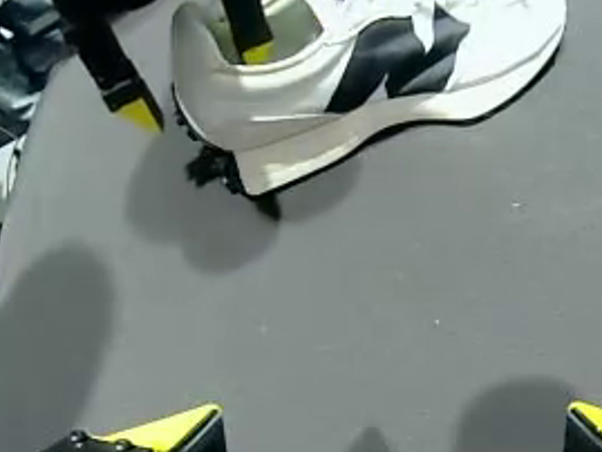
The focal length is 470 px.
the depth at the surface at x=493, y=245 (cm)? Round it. 26 centimetres from the camera.
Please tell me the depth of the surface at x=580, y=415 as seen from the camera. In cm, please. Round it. That's 10 centimetres.
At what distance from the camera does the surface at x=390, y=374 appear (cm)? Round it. Somewhere near 24 centimetres.
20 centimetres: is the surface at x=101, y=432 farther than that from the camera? Yes.
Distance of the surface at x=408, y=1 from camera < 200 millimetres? No.
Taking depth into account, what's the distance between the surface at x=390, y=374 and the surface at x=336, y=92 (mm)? Roughly 161 millimetres in a straight line.
